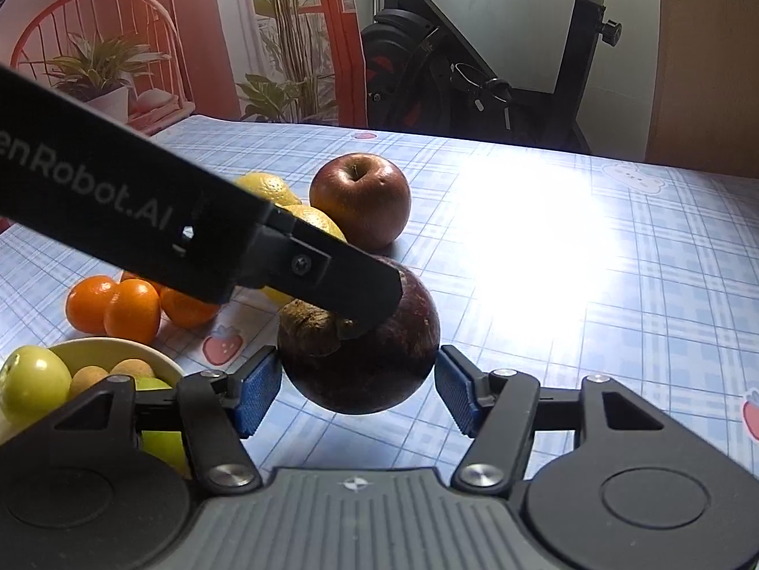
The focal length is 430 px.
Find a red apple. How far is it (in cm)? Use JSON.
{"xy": [363, 191], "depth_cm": 25.4}
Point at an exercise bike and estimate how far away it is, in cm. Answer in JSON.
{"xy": [426, 78], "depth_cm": 109.7}
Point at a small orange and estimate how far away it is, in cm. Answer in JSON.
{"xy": [131, 313], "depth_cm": 21.7}
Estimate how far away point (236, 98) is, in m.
0.991
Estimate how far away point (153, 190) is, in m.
0.055
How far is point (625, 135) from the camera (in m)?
1.010
